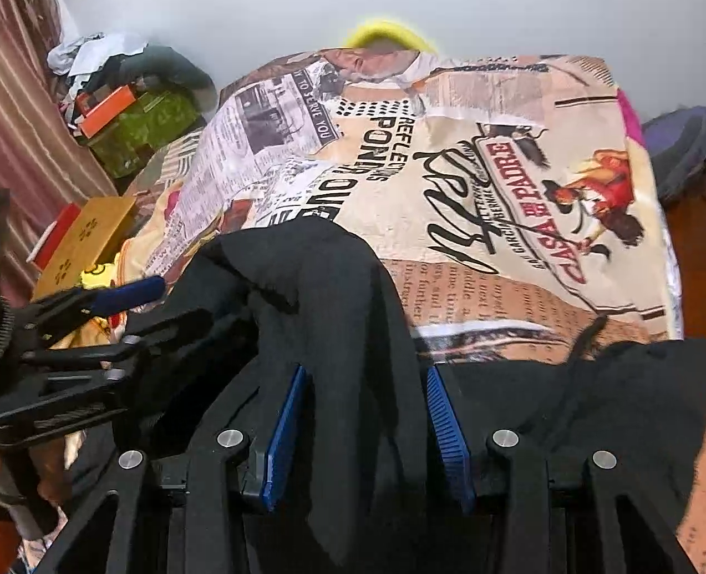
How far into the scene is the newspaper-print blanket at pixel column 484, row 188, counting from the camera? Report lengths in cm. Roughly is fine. ~37 cm
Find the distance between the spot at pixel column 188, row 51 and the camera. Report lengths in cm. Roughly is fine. ~120 cm
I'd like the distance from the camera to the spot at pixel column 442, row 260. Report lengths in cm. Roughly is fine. ~25 cm
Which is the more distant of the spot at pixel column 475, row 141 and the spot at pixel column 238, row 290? the spot at pixel column 475, row 141
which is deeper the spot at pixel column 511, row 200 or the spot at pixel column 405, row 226 the spot at pixel column 511, row 200
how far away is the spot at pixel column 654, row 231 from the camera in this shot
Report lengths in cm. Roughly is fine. ~32 cm
